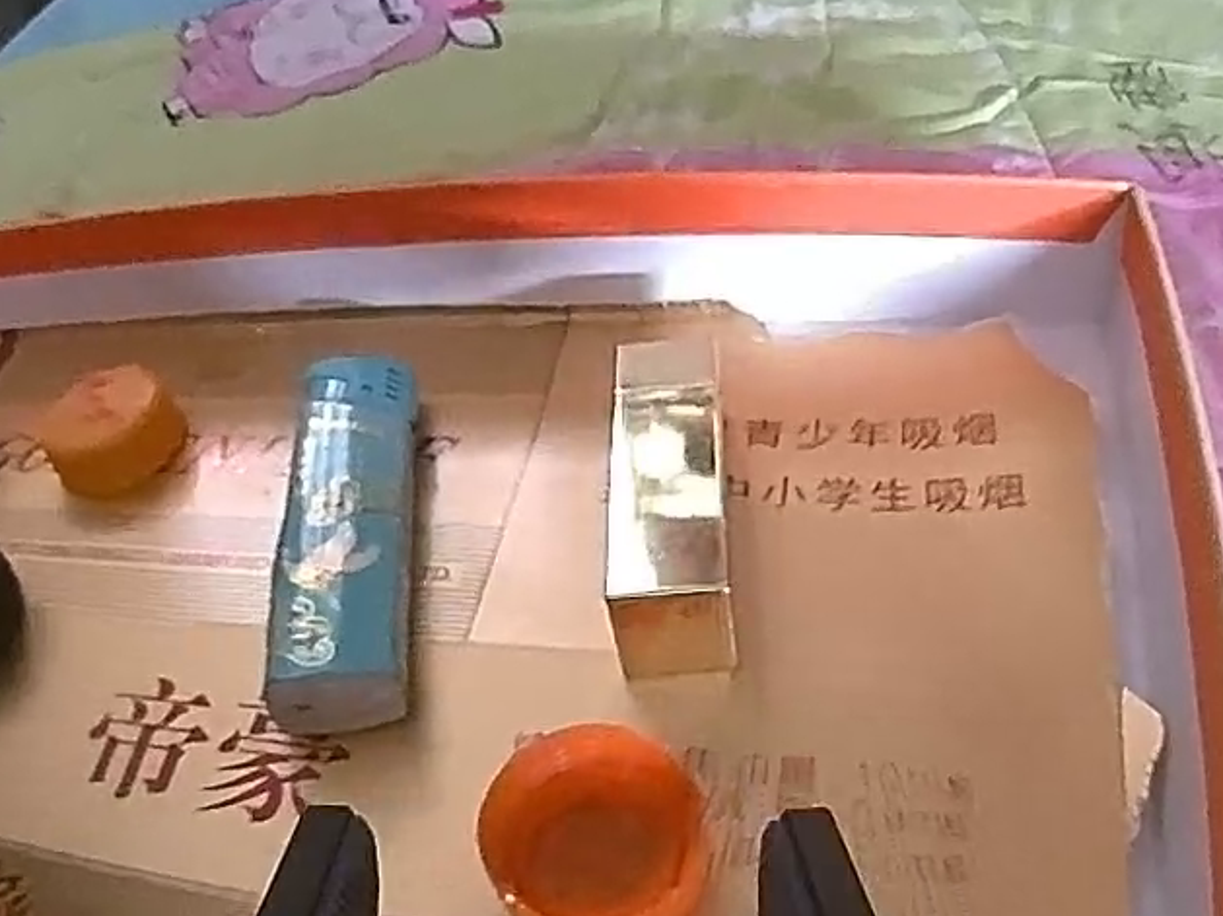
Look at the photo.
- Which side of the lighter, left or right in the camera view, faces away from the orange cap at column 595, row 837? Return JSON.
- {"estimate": "left"}
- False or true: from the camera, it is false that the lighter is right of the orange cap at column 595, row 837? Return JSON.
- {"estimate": "true"}
